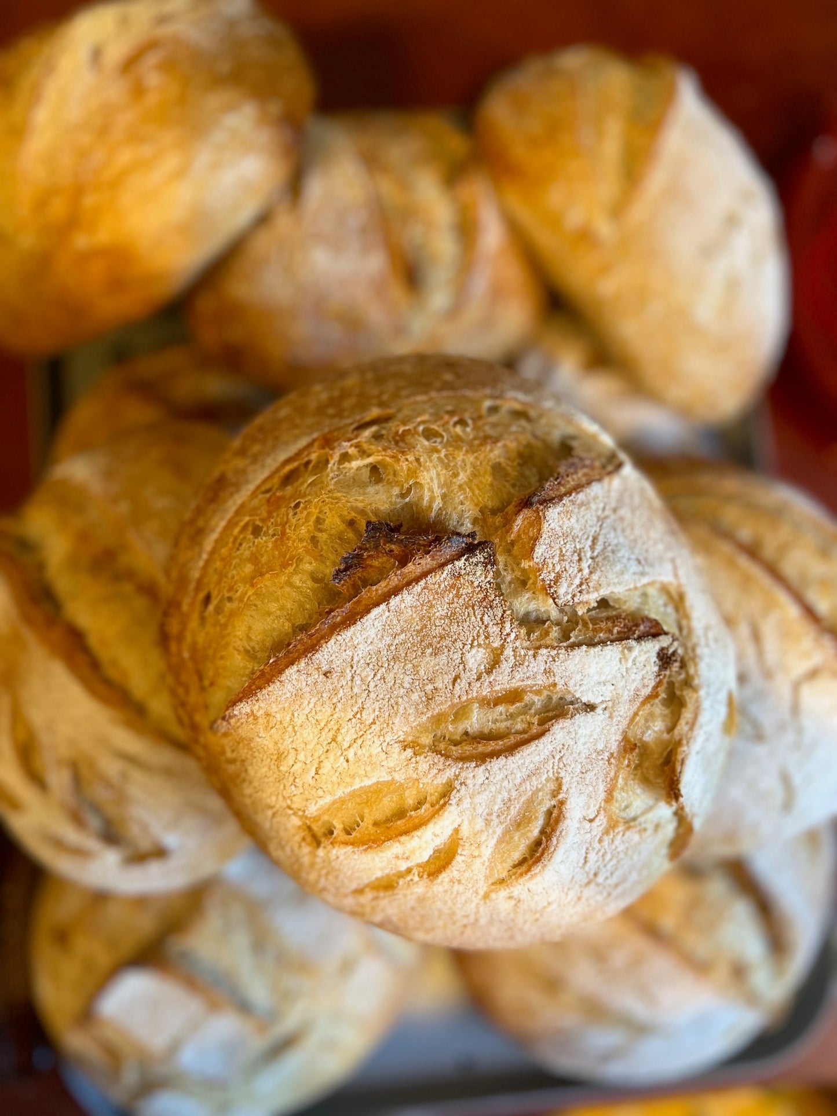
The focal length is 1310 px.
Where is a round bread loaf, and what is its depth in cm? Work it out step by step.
Location: (448, 655)
Edges: (273, 405), (622, 905)
Apparent size = √((622 - 273)² + (905 - 405)²) = 610 px
Physical size ≈ 22.0 cm
Distance from the camera = focal length × physical size / apparent size = 1310 × 22.0 / 610 = 47.2 cm
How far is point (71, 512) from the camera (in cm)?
59.2
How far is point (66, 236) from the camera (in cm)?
62.4
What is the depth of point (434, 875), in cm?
47.1
